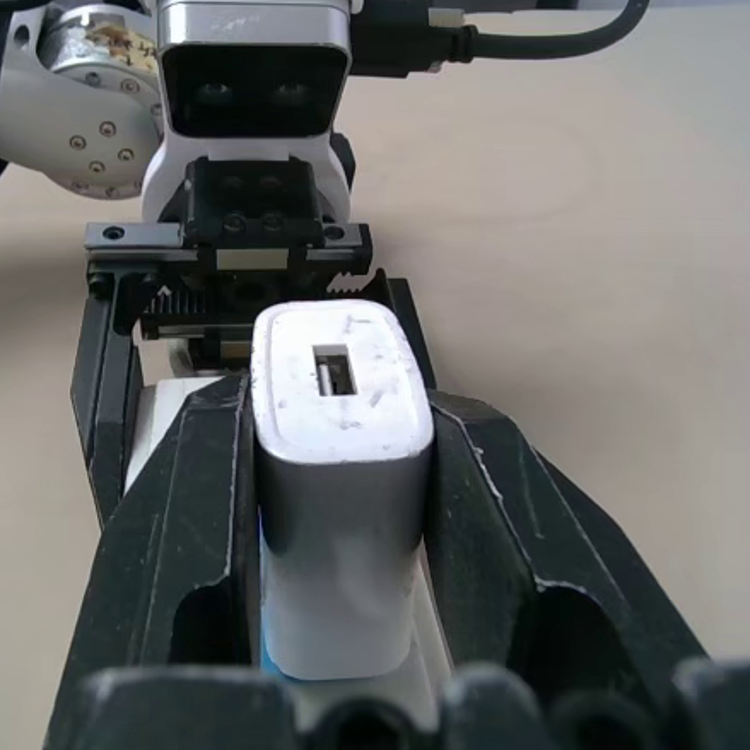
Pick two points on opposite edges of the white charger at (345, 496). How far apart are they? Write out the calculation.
Physical size ≈ 5.7 cm
Edges: (338, 302), (353, 679)
Size in pixels = √((353 - 338)² + (679 - 302)²) = 377 px
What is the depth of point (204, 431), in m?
0.078
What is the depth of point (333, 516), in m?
0.084
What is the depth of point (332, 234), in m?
0.182
